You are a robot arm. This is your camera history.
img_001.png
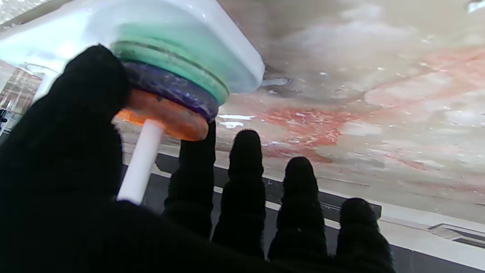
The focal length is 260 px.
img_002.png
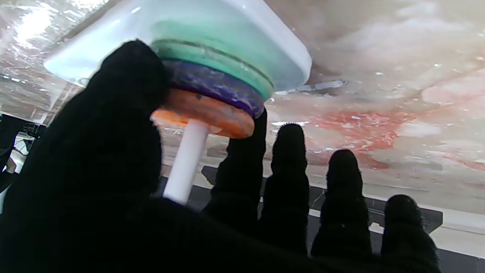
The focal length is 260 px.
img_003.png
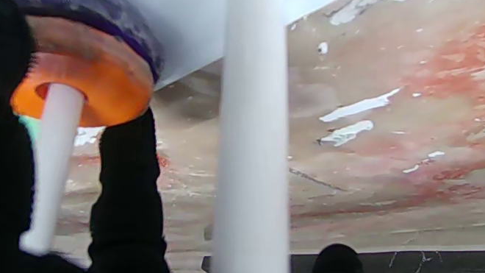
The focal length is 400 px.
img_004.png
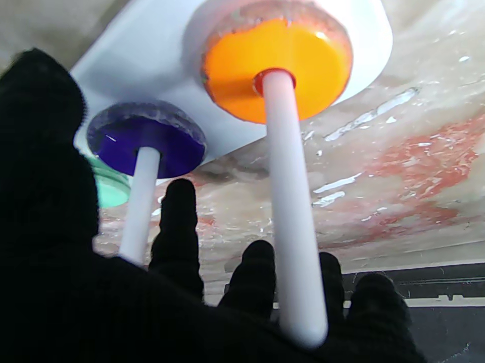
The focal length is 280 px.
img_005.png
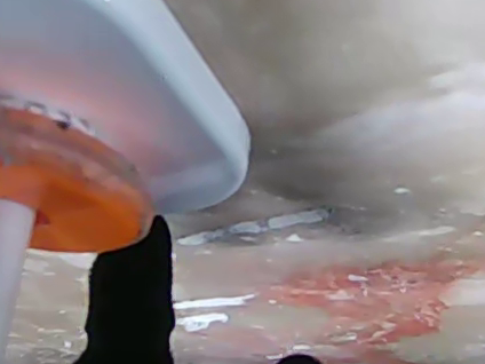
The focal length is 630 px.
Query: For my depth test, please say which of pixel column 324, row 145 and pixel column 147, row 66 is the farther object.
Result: For pixel column 324, row 145 versus pixel column 147, row 66, the deeper object is pixel column 324, row 145.
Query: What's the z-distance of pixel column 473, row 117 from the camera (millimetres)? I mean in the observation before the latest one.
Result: Relative to the camera, pixel column 473, row 117 sits at a depth of 161 millimeters.
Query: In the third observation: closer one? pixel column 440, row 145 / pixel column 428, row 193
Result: Checking pixel column 440, row 145 against pixel column 428, row 193, the one with less depth is pixel column 440, row 145.
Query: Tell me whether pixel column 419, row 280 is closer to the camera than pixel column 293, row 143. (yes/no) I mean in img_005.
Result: no
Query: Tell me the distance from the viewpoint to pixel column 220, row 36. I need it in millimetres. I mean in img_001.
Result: The distance between the lens and pixel column 220, row 36 is 92 millimeters.
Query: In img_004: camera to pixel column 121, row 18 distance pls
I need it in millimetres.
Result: Measured from the camera, pixel column 121, row 18 is 92 millimeters away.
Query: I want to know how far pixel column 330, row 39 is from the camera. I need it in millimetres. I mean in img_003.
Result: Pixel column 330, row 39 is at a depth of 154 millimeters.
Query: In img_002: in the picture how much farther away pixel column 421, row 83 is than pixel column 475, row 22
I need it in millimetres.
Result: The front-to-back separation from pixel column 475, row 22 back to pixel column 421, row 83 is 41 millimeters.
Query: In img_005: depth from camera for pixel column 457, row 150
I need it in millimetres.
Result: Pixel column 457, row 150 is at a depth of 133 millimeters.
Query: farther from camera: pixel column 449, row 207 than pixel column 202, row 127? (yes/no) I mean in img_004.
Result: yes
